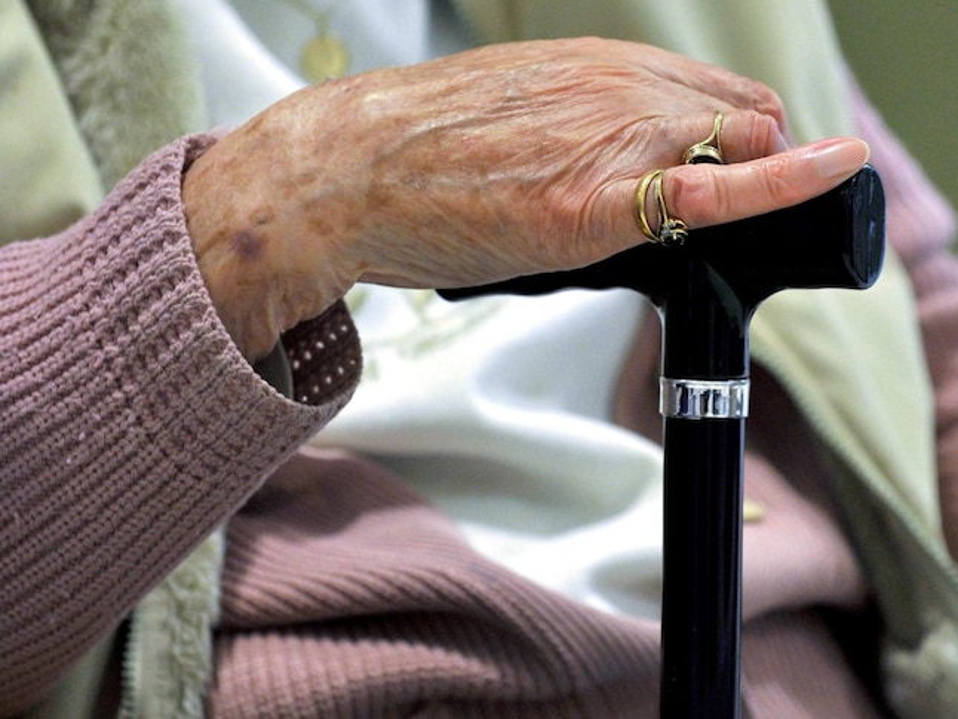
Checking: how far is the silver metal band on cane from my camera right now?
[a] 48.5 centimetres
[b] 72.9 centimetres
[a] 48.5 centimetres
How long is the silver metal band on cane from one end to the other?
2.2 centimetres
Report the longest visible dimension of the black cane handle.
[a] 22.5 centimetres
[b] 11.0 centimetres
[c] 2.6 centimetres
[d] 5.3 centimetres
[b] 11.0 centimetres
